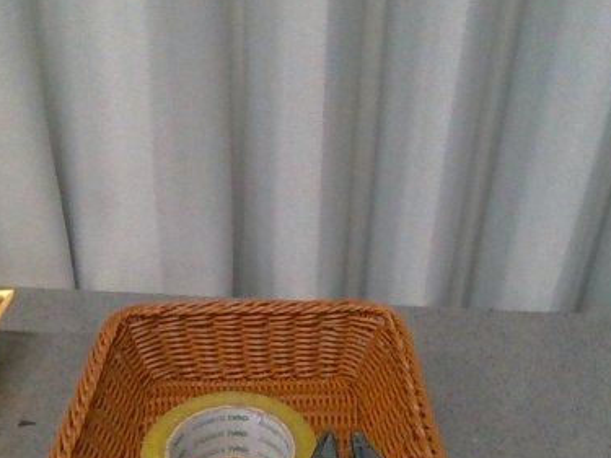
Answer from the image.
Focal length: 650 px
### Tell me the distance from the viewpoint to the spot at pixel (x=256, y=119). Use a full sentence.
The range from the camera to the spot at pixel (x=256, y=119) is 25.0 in.

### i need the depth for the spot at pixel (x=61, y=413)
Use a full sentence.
The picture puts the spot at pixel (x=61, y=413) at a depth of 19.9 in.

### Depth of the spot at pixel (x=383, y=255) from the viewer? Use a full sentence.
From the viewpoint of this photo, the spot at pixel (x=383, y=255) is 27.5 in away.

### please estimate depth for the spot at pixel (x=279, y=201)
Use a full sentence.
In camera coordinates, the spot at pixel (x=279, y=201) has a depth of 25.9 in.

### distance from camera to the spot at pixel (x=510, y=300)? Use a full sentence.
In camera coordinates, the spot at pixel (x=510, y=300) has a depth of 28.0 in.

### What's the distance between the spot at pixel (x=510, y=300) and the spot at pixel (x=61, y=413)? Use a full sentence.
In the real scene, the spot at pixel (x=510, y=300) and the spot at pixel (x=61, y=413) are separated by 18.6 in, point to point.

